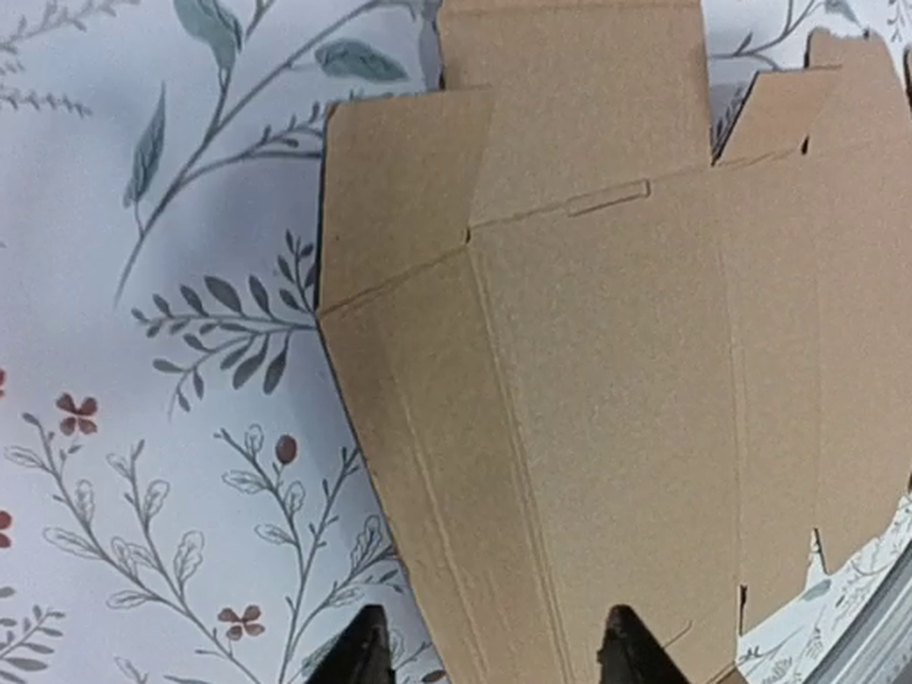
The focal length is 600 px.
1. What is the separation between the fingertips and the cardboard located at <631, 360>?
10.6 cm
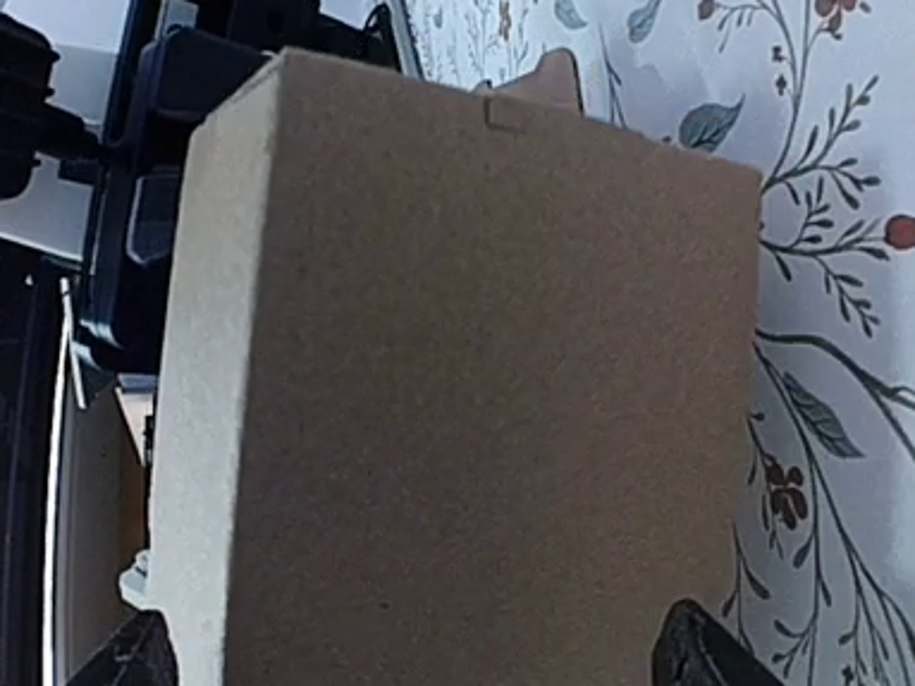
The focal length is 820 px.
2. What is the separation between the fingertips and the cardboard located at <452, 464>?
2.8 cm
